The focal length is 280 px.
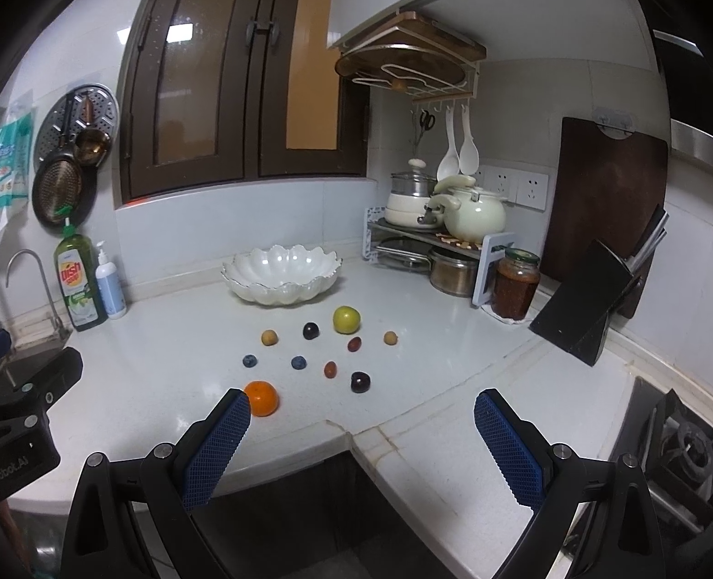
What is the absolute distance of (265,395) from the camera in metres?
0.314

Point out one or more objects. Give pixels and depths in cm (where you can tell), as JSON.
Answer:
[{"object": "stove", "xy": [680, 447]}, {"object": "orange", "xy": [261, 397], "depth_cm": 31.1}, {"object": "jar", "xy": [516, 284], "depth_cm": 52.7}, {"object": "knife block", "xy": [593, 300], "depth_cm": 38.9}, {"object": "empty white scalloped bowl", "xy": [281, 275], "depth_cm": 73.4}, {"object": "green apple", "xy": [346, 319], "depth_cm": 48.3}]

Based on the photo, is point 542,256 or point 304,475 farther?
point 542,256

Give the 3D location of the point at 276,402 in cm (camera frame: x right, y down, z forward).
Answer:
(-10.1, 14.0, 32.3)

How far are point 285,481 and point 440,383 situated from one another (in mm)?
256

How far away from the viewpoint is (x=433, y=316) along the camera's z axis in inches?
22.54

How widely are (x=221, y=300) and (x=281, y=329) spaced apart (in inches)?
8.20

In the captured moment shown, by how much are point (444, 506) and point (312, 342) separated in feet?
1.096

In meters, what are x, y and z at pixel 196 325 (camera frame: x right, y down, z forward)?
(-0.326, 0.069, 0.505)

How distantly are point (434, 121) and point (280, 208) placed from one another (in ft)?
1.633

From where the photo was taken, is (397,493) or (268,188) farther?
(268,188)

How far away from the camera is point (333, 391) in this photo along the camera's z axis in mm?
368

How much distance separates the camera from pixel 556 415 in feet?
1.004

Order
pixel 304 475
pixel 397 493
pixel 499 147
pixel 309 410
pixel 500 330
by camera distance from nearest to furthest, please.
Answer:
pixel 397 493
pixel 304 475
pixel 309 410
pixel 500 330
pixel 499 147

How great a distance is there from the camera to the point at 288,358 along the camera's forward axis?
431 mm

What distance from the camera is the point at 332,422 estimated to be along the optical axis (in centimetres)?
31.6

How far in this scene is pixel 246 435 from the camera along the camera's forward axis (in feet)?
0.936

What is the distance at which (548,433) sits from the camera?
27.8 centimetres
